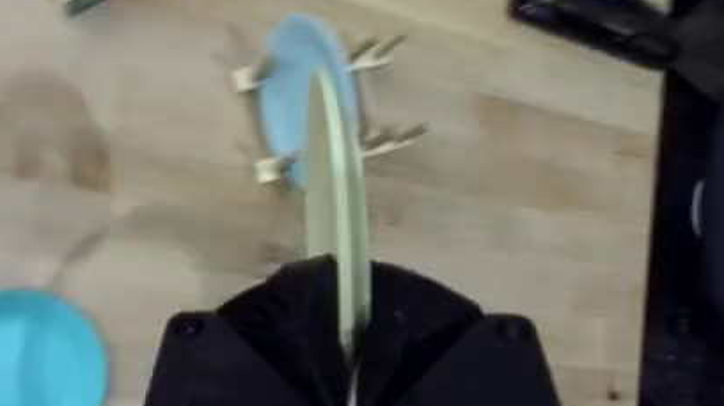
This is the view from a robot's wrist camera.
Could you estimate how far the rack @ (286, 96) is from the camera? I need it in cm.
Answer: Around 45.5 cm
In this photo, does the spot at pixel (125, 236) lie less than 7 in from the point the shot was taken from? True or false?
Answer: False
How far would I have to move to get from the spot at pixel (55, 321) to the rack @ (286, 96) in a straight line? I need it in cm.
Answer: Around 21.4 cm
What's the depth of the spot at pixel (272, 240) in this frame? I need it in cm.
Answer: Around 48.3 cm
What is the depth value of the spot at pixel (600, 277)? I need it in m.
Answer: Around 0.606 m
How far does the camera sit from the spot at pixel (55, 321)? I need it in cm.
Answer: Around 41.3 cm
